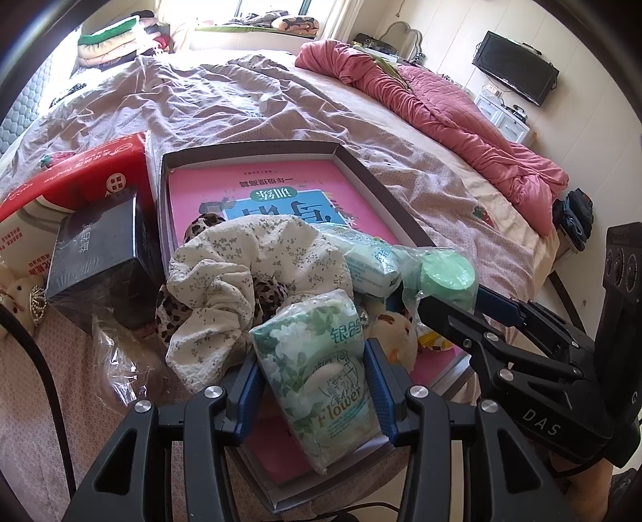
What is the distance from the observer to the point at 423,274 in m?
0.148

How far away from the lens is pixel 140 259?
108 mm

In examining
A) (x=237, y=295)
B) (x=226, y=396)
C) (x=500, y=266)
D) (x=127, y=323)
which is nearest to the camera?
(x=226, y=396)

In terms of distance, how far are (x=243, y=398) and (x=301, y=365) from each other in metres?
0.027

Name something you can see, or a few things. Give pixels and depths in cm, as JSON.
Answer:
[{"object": "flowered tissue pack", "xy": [321, 361], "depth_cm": 9.9}, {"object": "bed", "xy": [225, 105], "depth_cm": 35.8}]

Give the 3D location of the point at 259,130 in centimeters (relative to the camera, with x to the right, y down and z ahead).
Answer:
(-8.1, -20.6, 28.6)

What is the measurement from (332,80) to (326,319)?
3.484ft

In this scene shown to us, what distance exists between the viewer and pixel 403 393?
0.249 ft

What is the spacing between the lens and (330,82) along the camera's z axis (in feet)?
2.325

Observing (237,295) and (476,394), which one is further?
(476,394)

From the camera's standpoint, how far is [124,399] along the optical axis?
0.075m

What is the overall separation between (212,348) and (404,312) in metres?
0.117

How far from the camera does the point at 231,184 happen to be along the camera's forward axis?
22.8cm

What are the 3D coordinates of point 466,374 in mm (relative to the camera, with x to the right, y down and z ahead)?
(116, 73, 158)

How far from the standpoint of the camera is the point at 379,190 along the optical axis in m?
0.263

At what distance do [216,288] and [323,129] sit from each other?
0.412 metres

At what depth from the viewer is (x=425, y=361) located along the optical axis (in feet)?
0.588

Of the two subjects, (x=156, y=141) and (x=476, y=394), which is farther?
(x=156, y=141)
